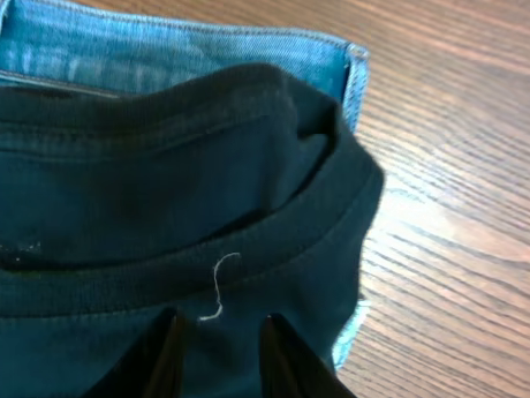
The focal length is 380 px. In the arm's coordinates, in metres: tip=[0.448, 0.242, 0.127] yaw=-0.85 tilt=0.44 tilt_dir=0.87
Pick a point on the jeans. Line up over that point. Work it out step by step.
Jeans: pixel (30, 39)
Where the gripper would land: (238, 247)
Offset right in the image ≈ -0.085 m
Offset up in the image ≈ 0.096 m
Image right, in the arm's axes = (cos(yaw), sin(yaw)) = (cos(-0.85), sin(-0.85)) = (0.660, -0.751)
Image up, in the arm's axes = (-sin(yaw), cos(yaw)) = (0.751, 0.660)
Move = offset right · image right + offset up · image up = -0.085 · (0.660, -0.751) + 0.096 · (0.751, 0.660) = (0.016, 0.127) m
Target = tip + move = (0.448, 0.242) + (0.016, 0.127) = (0.464, 0.369) m
Length of the move = √(0.016² + 0.127²) = 0.128 m
Lined up before moving (within 0.02 m)? 0.128 ≥ 0.02, so no
